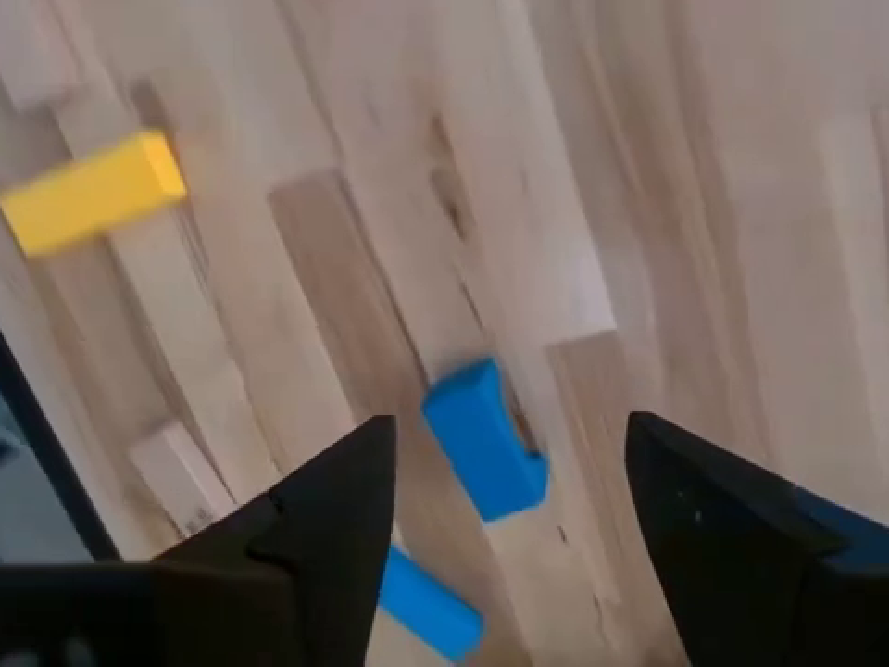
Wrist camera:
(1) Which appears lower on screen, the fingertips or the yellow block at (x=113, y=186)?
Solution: In the frame, the fingertips appear lower than the yellow block at (x=113, y=186).
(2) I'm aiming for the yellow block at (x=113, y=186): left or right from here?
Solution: That's left.
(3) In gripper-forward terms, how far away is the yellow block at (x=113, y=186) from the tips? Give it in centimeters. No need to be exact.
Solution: The yellow block at (x=113, y=186): 18 centimeters.
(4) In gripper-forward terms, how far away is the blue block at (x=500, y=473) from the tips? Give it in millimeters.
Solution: The blue block at (x=500, y=473) is 122 millimeters ahead.
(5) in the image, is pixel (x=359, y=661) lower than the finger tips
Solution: Yes.
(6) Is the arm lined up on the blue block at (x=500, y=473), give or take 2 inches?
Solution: No
